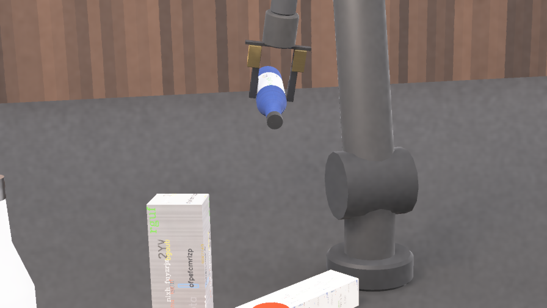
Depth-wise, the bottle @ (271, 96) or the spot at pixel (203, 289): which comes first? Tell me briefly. The spot at pixel (203, 289) is closest.
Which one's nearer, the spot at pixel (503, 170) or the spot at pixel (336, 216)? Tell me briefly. Going with the spot at pixel (336, 216).
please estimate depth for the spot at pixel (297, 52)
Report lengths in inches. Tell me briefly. Somewhere near 53.3 in.
